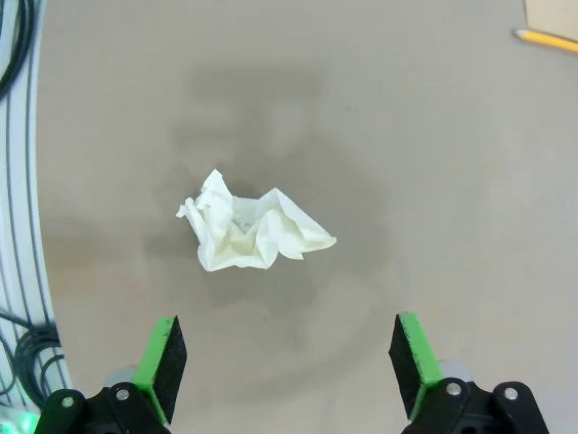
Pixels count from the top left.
**Question:** Let me know the depth of the spot at pixel (164, 177). [millimetres]
**Answer:** About 219 millimeters from the camera.

**Question:** Need the farther of the spot at pixel (535, 109) and the spot at pixel (156, 23) from the camera.
**Answer:** That would be the spot at pixel (535, 109).

**Question:** Depth estimate for the crumpled white paper wad near (252, 230), please. [millimetres]
**Answer:** Roughly 218 millimeters.

**Question:** Camera-wise, the spot at pixel (552, 399) or the spot at pixel (133, 70), which is closer?
**Answer:** The spot at pixel (133, 70) is closer.

**Question:** Please report the distance between the lens and the spot at pixel (535, 4). [millimetres]
**Answer:** 218 millimeters or so.

**Question:** What distance separates the spot at pixel (320, 63) from the camera (millimetres)?
**Answer:** Somewhere near 215 millimeters.

**Question:** how far away is the crumpled white paper wad near (252, 230) from the spot at pixel (320, 63)
[millimetres]
**Answer:** It comes to 110 millimeters.

